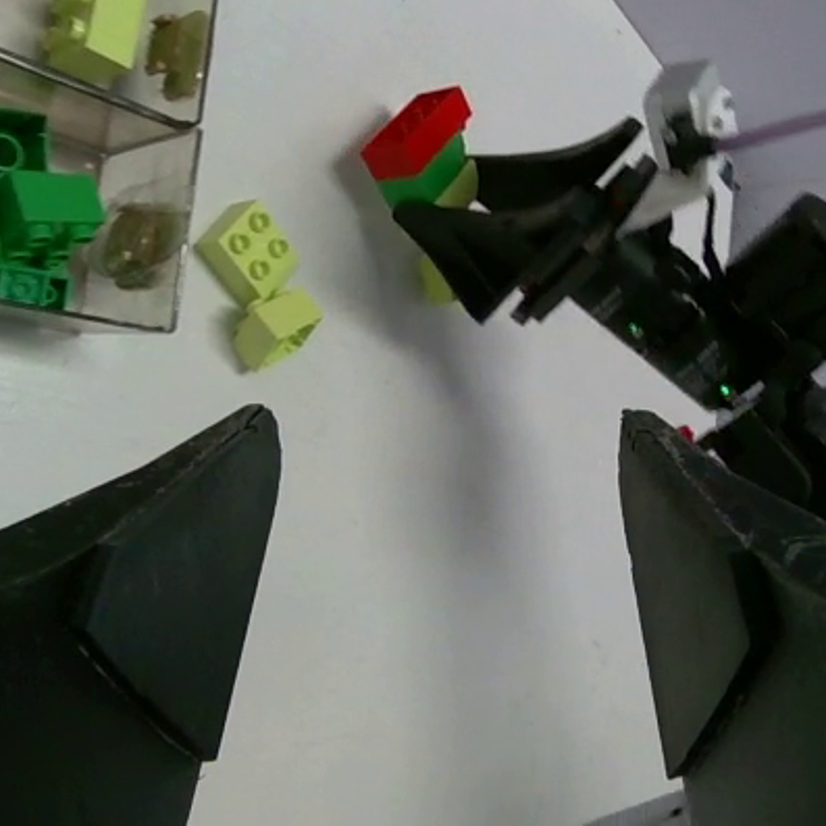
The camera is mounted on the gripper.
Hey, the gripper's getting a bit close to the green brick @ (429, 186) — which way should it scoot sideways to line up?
left
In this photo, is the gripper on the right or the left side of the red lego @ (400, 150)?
right
